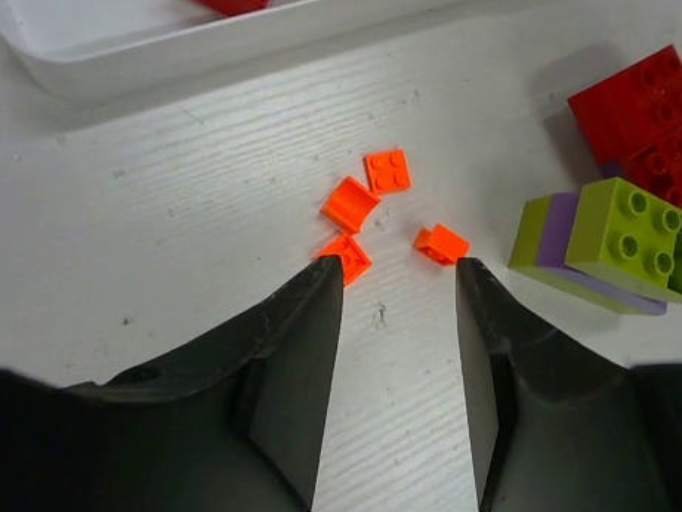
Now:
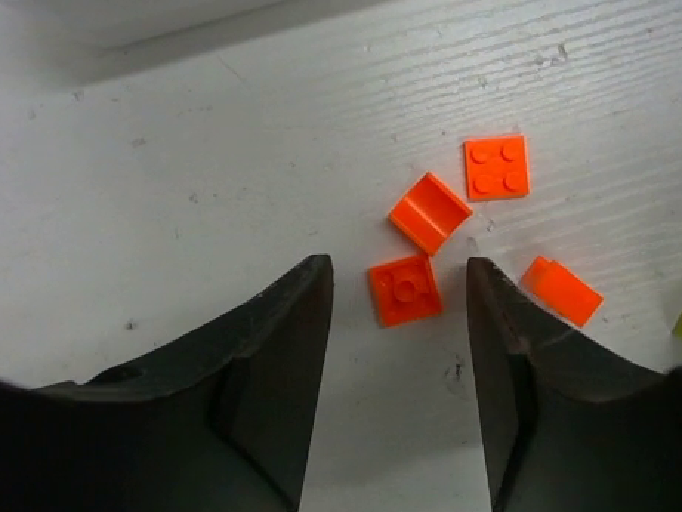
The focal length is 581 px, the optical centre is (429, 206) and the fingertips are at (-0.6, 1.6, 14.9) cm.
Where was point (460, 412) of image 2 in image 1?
[386, 343]
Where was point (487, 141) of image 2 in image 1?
[380, 154]
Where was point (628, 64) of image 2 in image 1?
[456, 101]
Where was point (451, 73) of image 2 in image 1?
[349, 111]
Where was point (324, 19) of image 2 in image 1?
[254, 78]
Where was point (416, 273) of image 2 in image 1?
[348, 248]
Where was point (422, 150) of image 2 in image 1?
[337, 164]
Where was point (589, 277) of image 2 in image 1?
[454, 237]
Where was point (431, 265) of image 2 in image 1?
[355, 241]
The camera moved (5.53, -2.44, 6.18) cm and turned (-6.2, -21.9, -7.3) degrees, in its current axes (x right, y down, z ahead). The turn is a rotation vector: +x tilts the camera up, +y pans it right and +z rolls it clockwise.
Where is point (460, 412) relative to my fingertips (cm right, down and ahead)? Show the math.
In image 1: (386, 343)
Lens distortion: small
Without the rotation = (386, 343) rotated by (6.2, 21.9, 7.3) degrees = (598, 289)
Parallax in x = 598 - 460 = 138 px
Pixels from centre = 598 - 429 = 169 px
Depth = (focal length * move right - pixels from centre * move ahead) / parallax = (581 * 5.53 - 169 * 6.18) / 138 = (3212.93 - 1044.42) / 138 = 2168.51 / 138 = 15.7 cm
Right of the camera = (x - centre x) * depth / focal length = (460 - 429) * 15.7 / 581 = 0.8 cm
Down from the camera = (y - centre y) * depth / focal length = (412 - 206) * 15.7 / 581 = 5.6 cm
From the fingertips = (right, down, depth) - fingertips = (0.8, 5.6, 15.7) - (-0.6, 1.6, 14.9) = (1.4, 4.0, 0.8) cm
If I closed now, would that point be between the fingertips? no
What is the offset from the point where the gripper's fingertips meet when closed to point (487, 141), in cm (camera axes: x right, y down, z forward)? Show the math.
In image 1: (380, 154)
Lens distortion: small
Without the rotation = (380, 154) rotated by (6.2, 21.9, 7.3) degrees = (620, 94)
Parallax in x = 620 - 487 = 133 px
Pixels from centre = 620 - 429 = 191 px
Depth = (focal length * move right - pixels from centre * move ahead) / parallax = (581 * 5.53 - 191 * 6.18) / 133 = (3212.93 - 1180.38) / 133 = 2032.55 / 133 = 15.3 cm
Right of the camera = (x - centre x) * depth / focal length = (487 - 429) * 15.3 / 581 = 1.5 cm
Down from the camera = (y - centre y) * depth / focal length = (141 - 206) * 15.3 / 581 = -1.7 cm
From the fingertips = (right, down, depth) - fingertips = (1.5, -1.7, 15.3) - (-0.6, 1.6, 14.9) = (2.1, -3.3, 0.4) cm
If I closed now, would that point be between the fingertips? no
